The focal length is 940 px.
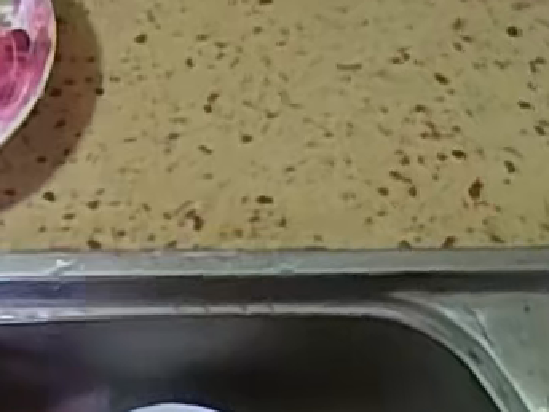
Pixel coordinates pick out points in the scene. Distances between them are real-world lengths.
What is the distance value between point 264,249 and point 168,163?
0.075 meters

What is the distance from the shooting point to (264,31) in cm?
57.1

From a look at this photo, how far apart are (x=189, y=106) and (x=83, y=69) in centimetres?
7.1

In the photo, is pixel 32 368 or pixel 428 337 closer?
pixel 428 337

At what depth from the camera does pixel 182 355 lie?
1.895ft

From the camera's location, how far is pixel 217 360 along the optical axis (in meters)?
0.578

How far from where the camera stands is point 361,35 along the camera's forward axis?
1.874 feet

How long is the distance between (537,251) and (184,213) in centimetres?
19.0

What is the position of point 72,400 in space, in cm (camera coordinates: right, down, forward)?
(-13.3, 12.8, 62.0)

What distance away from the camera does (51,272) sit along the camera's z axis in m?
0.495

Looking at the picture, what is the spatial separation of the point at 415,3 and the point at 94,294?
261 millimetres

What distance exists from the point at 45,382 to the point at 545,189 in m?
0.329

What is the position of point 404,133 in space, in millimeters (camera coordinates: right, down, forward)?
(74, -42, 542)

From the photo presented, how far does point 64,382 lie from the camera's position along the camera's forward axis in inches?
23.87

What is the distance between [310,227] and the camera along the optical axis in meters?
0.515

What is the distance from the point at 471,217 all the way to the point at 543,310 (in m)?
0.061

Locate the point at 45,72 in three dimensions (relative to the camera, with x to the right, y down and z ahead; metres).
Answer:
(-0.131, -0.076, 0.526)

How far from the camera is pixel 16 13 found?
0.560 metres

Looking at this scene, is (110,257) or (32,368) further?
(32,368)

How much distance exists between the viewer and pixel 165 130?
1.767ft
